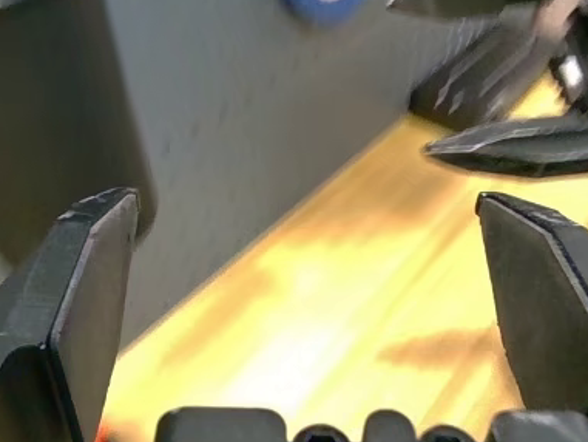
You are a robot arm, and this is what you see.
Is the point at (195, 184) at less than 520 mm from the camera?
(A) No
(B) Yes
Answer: B
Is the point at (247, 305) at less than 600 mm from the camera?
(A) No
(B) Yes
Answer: B
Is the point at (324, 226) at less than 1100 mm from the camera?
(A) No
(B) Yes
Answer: B
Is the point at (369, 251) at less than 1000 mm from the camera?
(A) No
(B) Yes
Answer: B
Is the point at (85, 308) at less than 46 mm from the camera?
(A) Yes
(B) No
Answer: B
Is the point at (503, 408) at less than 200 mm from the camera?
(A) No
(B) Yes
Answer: A
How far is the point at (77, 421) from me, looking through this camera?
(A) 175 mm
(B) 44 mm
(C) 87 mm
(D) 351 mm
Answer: C
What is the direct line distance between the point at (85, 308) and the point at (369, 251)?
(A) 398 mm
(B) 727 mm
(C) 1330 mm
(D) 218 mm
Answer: A
